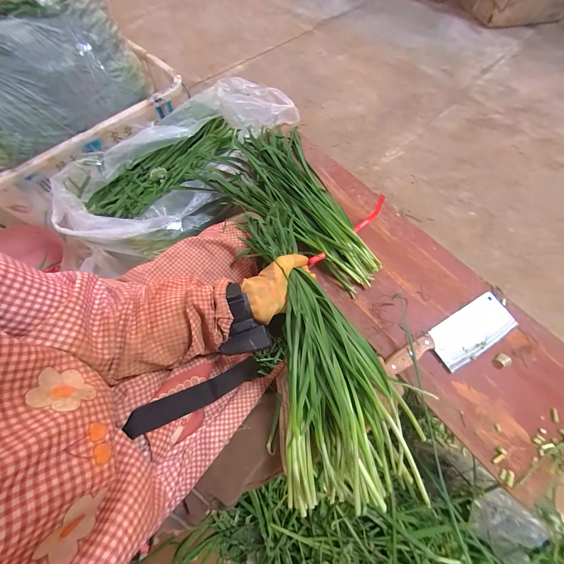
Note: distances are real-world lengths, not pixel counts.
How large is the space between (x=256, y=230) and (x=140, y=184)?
0.443 metres

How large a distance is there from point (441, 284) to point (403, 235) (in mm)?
133

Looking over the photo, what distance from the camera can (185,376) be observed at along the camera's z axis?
0.354 meters

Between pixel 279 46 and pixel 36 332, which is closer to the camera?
pixel 36 332

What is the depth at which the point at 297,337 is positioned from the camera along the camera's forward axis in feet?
1.147

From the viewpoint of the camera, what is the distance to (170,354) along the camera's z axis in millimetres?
330

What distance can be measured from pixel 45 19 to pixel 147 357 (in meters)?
1.055

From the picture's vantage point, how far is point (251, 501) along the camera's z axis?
0.614m

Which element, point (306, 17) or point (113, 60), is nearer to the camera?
point (113, 60)

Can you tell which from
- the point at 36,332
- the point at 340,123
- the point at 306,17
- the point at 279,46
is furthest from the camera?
the point at 306,17

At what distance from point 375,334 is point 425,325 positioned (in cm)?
9.7

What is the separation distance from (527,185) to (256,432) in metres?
1.559

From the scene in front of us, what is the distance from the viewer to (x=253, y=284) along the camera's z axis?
359 millimetres

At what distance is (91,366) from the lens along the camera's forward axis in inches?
10.11

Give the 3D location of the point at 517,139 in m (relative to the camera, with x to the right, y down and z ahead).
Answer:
(1.196, -0.724, 1.288)

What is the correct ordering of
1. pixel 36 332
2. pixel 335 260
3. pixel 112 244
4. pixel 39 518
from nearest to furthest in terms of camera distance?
1. pixel 39 518
2. pixel 36 332
3. pixel 335 260
4. pixel 112 244

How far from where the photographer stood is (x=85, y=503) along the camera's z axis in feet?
0.613

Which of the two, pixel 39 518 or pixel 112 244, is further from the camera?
pixel 112 244

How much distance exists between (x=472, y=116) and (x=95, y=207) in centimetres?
179.5

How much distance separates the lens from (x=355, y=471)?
0.941 feet

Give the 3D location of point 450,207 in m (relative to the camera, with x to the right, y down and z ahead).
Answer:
(0.710, -0.314, 1.069)

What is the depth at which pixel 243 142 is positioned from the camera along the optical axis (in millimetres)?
678

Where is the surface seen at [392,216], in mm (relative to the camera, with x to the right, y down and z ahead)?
(260, -155, 600)
